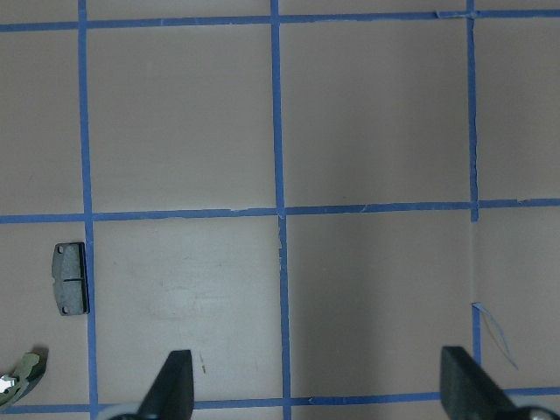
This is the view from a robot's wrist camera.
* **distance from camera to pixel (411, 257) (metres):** 0.510
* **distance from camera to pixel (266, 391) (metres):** 0.509
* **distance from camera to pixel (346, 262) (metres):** 0.509
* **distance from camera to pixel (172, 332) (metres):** 0.507
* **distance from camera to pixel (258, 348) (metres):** 0.508
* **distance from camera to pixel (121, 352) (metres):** 0.507
